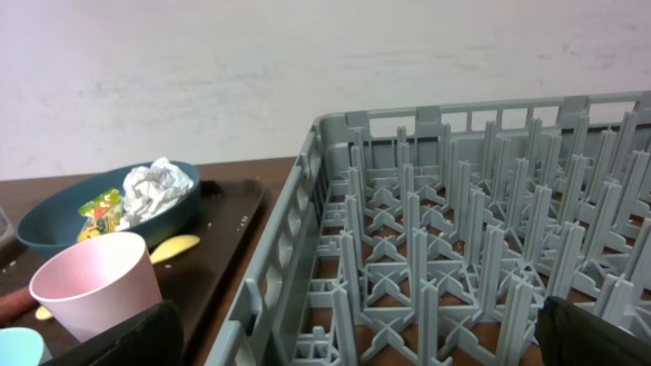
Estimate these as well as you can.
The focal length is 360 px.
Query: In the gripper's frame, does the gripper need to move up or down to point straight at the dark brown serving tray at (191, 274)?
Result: Down.
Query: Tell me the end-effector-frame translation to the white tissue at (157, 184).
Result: Left by 10.0 inches, down by 4.1 inches, forward by 14.0 inches.
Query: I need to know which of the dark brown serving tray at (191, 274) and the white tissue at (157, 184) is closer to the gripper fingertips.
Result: The dark brown serving tray.
